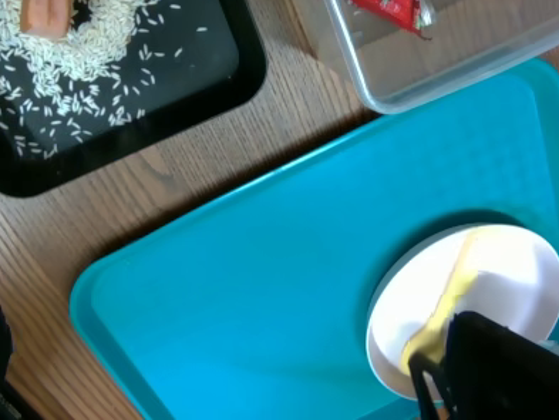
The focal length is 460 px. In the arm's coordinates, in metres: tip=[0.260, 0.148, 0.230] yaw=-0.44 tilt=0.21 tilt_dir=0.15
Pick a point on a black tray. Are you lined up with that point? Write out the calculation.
Black tray: at (194, 93)
Where the gripper would land: (169, 99)
Offset right in the image ≈ 0.017 m
Offset up in the image ≈ 0.004 m
Image right, in the arm's axes = (cos(yaw), sin(yaw)) = (cos(-0.44), sin(-0.44)) = (0.905, -0.426)
Image up, in the arm's axes = (-sin(yaw), cos(yaw)) = (0.426, 0.905)
Move = offset right × image right + offset up × image up = 0.017 × (0.905, -0.426) + 0.004 × (0.426, 0.905) = (0.017, -0.004) m
Target = tip + move = (0.260, 0.148) + (0.017, -0.004) = (0.277, 0.144) m
Distance to move = √(0.017² + (-0.004)²) = 0.017 m
Lined up (within 0.02 m)? 0.017 < 0.02, so yes
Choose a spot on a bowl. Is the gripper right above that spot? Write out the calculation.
Bowl: at (517, 294)
Where the gripper would land: (169, 99)
Offset right in the image ≈ 0.311 m
Offset up in the image ≈ -0.185 m
Image right, in the arm's axes = (cos(yaw), sin(yaw)) = (cos(-0.44), sin(-0.44)) = (0.905, -0.426)
Image up, in the arm's axes = (-sin(yaw), cos(yaw)) = (0.426, 0.905)
Move = offset right × image right + offset up × image up = 0.311 × (0.905, -0.426) + (-0.185) × (0.426, 0.905) = (0.203, -0.300) m
Target = tip + move = (0.260, 0.148) + (0.203, -0.300) = (0.463, -0.152) m
Distance to move = √(0.203² + (-0.300)²) = 0.362 m
Lined up (within 0.02 m)? 0.362 ≥ 0.02, so no
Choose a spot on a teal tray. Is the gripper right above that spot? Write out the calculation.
Teal tray: at (219, 311)
Where the gripper would land: (169, 99)
Offset right in the image ≈ 0.036 m
Offset up in the image ≈ -0.178 m
Image right, in the arm's axes = (cos(yaw), sin(yaw)) = (cos(-0.44), sin(-0.44)) = (0.905, -0.426)
Image up, in the arm's axes = (-sin(yaw), cos(yaw)) = (0.426, 0.905)
Move = offset right × image right + offset up × image up = 0.036 × (0.905, -0.426) + (-0.178) × (0.426, 0.905) = (-0.043, -0.176) m
Target = tip + move = (0.260, 0.148) + (-0.043, -0.176) = (0.217, -0.028) m
Distance to move = √((-0.043)² + (-0.176)²) = 0.181 m
Lined up (within 0.02 m)? 0.181 ≥ 0.02, so no
